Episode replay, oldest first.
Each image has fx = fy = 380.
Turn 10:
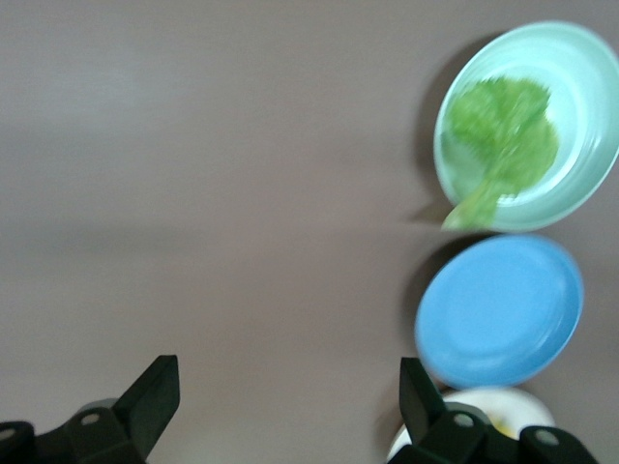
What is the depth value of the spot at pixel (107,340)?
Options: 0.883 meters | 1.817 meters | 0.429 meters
0.429 meters
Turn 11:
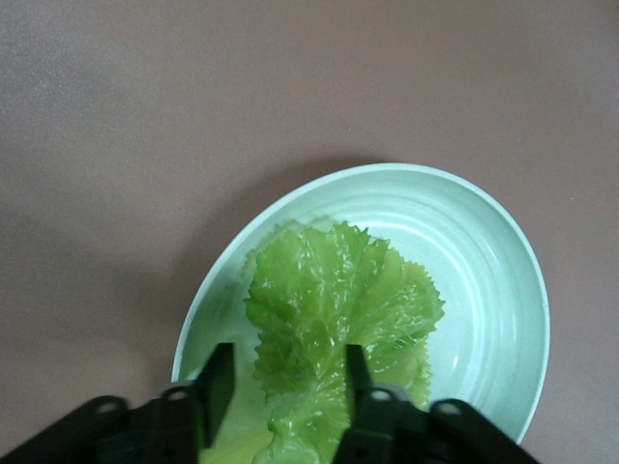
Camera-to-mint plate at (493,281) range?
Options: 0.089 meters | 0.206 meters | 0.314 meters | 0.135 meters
0.206 meters
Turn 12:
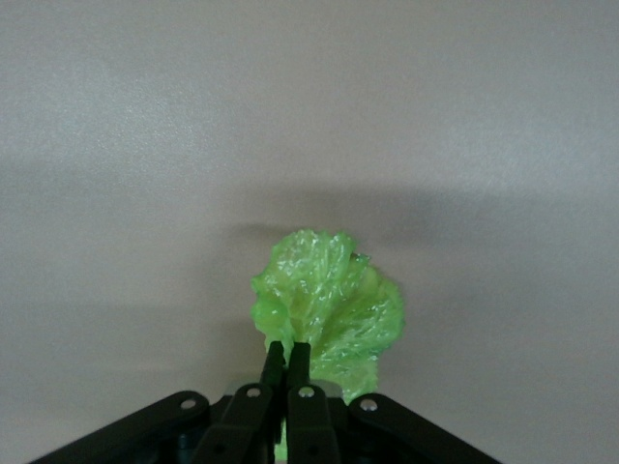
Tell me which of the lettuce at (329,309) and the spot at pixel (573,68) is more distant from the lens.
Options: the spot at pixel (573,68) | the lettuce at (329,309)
the spot at pixel (573,68)
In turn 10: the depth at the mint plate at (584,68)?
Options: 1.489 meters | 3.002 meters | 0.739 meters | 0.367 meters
0.367 meters
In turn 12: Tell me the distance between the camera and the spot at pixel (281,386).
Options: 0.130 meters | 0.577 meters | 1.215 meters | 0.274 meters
0.130 meters
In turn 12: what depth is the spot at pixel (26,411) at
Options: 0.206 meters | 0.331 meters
0.206 meters
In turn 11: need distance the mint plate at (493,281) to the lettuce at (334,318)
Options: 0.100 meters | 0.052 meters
0.100 meters
